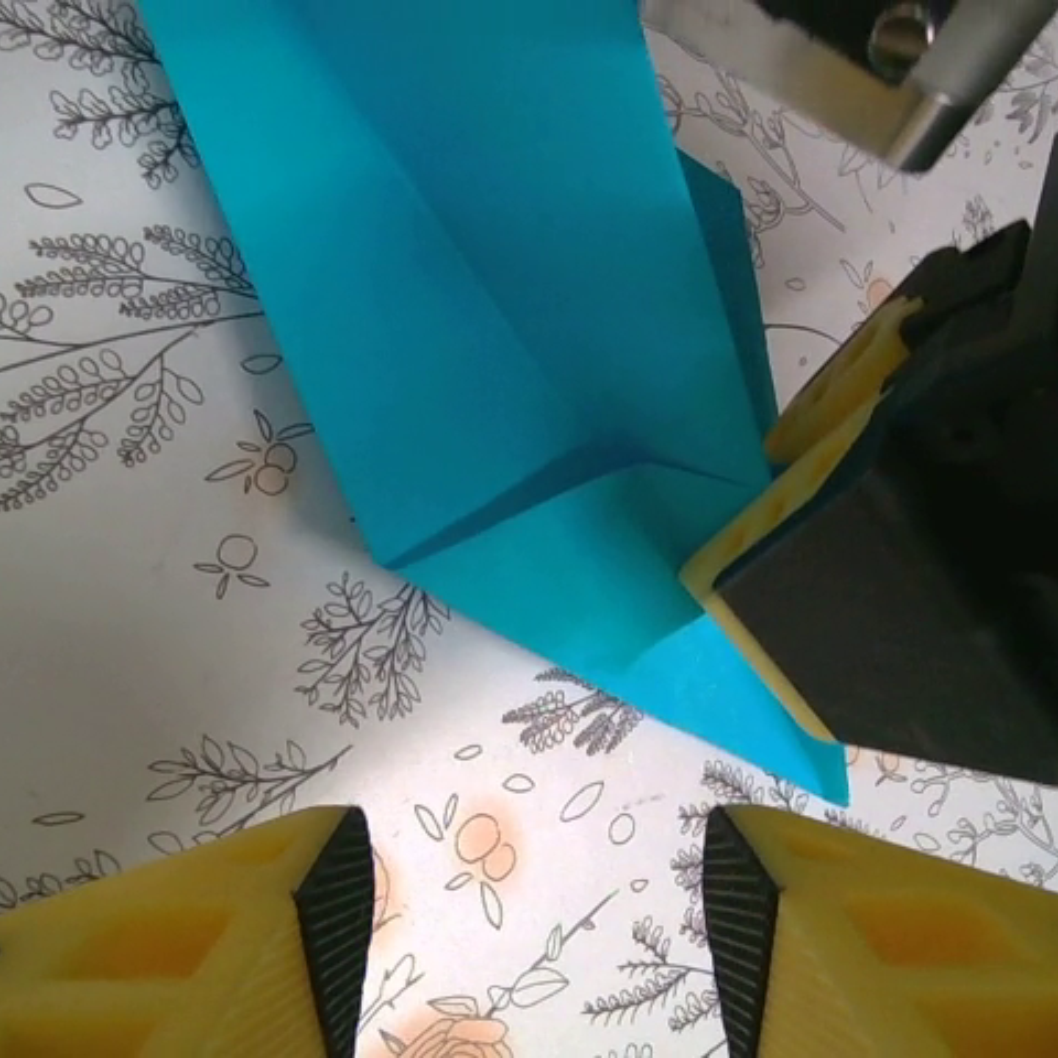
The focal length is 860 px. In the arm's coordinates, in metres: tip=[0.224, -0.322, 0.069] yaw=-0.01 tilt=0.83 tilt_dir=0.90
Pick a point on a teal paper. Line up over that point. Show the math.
Teal paper: at (448, 177)
Going straight down, the gripper lands at: (350, 792)
Error right in the image ≈ 0.006 m
Error up in the image ≈ 0.099 m
Image right, in the arm's axes = (cos(yaw), sin(yaw)) = (cos(-0.01), sin(-0.01)) = (1.000, -0.010)
Image up, in the arm's axes = (-sin(yaw), cos(yaw)) = (0.010, 1.000)
Move = error right · image right + error up · image up = 0.006 · (1.000, -0.010) + 0.099 · (0.010, 1.000) = (0.007, 0.099) m
Goal = tip + move = (0.224, -0.322) + (0.007, 0.099) = (0.231, -0.223) m
Length of the move = √(0.007² + 0.099²) = 0.099 m
Already lined up (within 0.02 m)? 0.099 ≥ 0.02, so no
